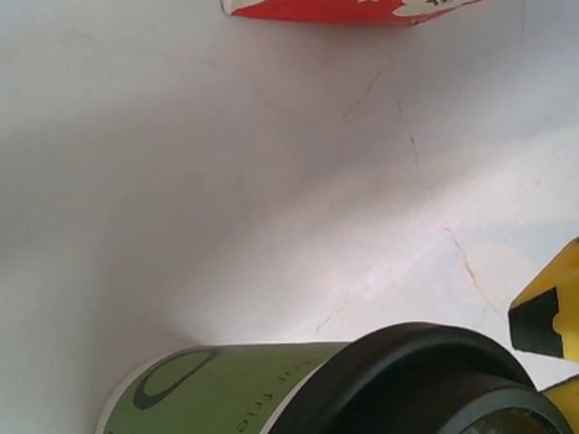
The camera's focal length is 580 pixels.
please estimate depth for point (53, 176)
Roughly 6.8 in.
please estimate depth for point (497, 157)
Roughly 12.3 in.
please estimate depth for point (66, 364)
Roughly 6.7 in.
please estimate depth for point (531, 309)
Roughly 6.5 in.
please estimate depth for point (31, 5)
Roughly 6.9 in.
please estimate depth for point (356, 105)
Roughly 9.8 in.
